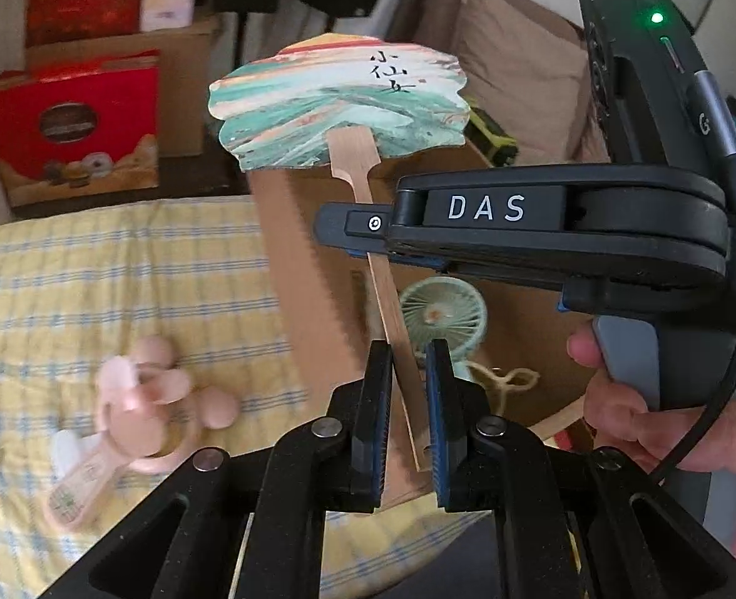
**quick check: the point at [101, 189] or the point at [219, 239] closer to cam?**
point at [219, 239]

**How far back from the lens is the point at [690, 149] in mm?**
59

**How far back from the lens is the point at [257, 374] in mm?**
298

